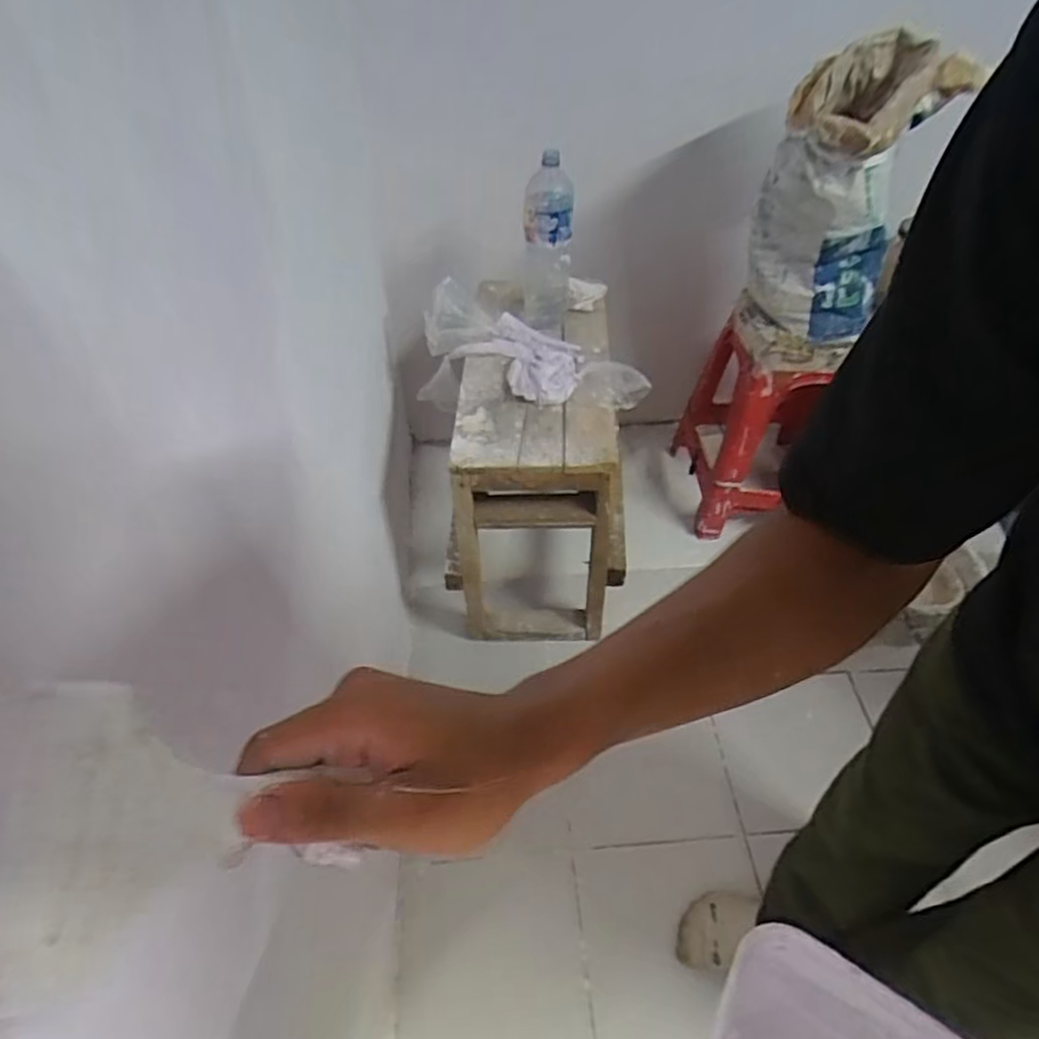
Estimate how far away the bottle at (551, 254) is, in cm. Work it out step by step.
Edge pixels: (549, 149), (546, 333)
Actual size ≈ 33.8 cm
Size in the image = √((549 − 546)² + (333 − 149)²) = 184 px
Focal length ≈ 700 px
Depth = focal length × actual size / size in the image = 700 × 33.8 / 184 = 128.6 cm
